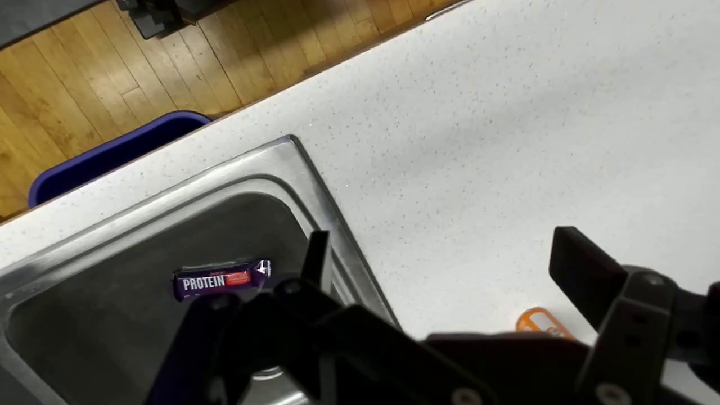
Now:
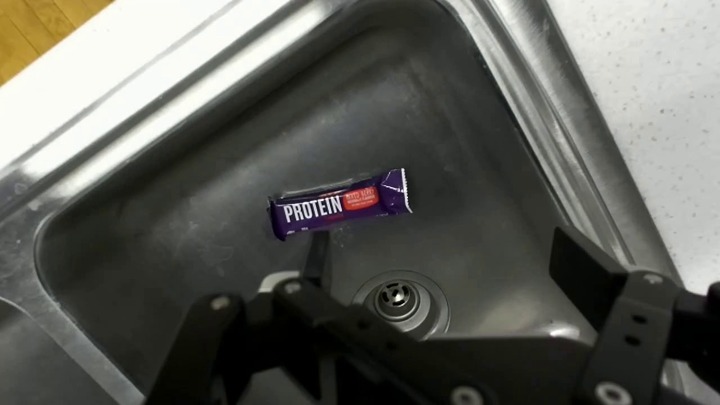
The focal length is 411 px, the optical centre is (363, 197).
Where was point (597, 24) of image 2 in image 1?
[365, 221]
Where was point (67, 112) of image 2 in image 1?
[40, 247]
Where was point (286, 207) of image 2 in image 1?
[184, 280]
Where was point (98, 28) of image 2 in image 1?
[66, 204]
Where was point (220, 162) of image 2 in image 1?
[139, 247]
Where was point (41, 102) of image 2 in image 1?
[23, 241]
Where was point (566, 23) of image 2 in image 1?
[348, 219]
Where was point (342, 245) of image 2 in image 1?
hidden
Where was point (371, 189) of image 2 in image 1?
[246, 272]
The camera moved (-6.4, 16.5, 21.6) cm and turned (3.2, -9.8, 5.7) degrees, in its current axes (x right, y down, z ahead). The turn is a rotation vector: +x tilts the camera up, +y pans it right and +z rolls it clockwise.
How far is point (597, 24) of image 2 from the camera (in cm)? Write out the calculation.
Match in image 1: (365, 221)
Lens distortion: small
With the camera's turn undone = (365, 221) rotated by (-3.2, 9.8, -5.7) degrees = (440, 241)
Shift in y = 241 - 24 = 217 px
Pixels from centre = 241 - 197 = 44 px
Depth = (focal length × move down - pixels from centre × move ahead) / shift = (411 × 16.5 - 44 × 21.6) / 217 = (6781.5 - 950.4) / 217 = 5831.1 / 217 = 26.9 cm
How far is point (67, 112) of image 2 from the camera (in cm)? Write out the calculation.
Match in image 1: (40, 247)
Lens distortion: small
With the camera's turn undone = (40, 247) rotated by (-3.2, 9.8, -5.7) degrees = (145, 289)
Shift in y = 289 - 112 = 177 px
Pixels from centre = 289 - 197 = 92 px
Depth = (focal length × move down - pixels from centre × move ahead) / shift = (411 × 16.5 - 92 × 21.6) / 177 = (6781.5 - 1987.2) / 177 = 4794.3 / 177 = 27.1 cm
